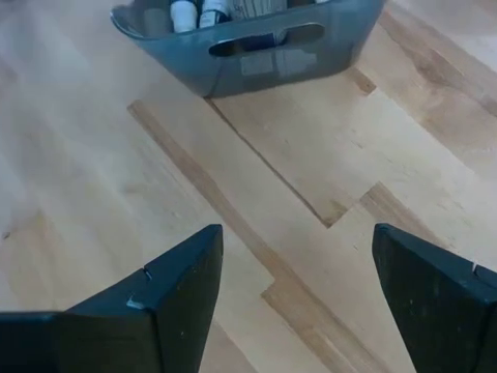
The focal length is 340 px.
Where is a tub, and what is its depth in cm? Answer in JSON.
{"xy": [250, 30], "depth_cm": 15.4}
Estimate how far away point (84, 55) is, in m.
0.246
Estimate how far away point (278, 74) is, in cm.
20.8
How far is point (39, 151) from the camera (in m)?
0.236
